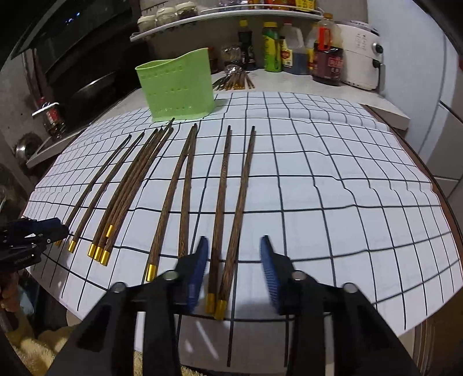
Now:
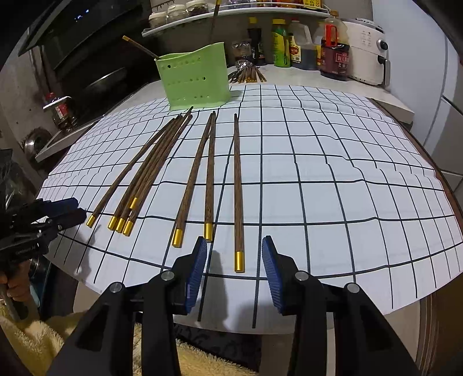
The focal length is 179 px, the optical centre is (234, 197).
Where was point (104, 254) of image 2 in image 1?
[85, 282]
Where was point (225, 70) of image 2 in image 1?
[209, 78]
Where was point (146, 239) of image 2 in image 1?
[122, 271]
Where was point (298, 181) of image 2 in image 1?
[281, 209]
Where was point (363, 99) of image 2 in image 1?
[357, 105]
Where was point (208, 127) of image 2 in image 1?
[188, 143]
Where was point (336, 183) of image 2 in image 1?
[324, 210]
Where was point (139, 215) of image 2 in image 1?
[115, 243]
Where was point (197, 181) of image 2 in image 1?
[172, 209]
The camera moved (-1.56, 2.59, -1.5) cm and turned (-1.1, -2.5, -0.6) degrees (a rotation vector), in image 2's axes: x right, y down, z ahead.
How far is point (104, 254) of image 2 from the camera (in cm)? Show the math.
Same point in image 1: (85, 282)
Lens distortion: too large to triangulate
Depth by eye: about 14.8 cm
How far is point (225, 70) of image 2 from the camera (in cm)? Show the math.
Same point in image 1: (209, 78)
Lens distortion: too large to triangulate
Depth by eye: about 30.1 cm
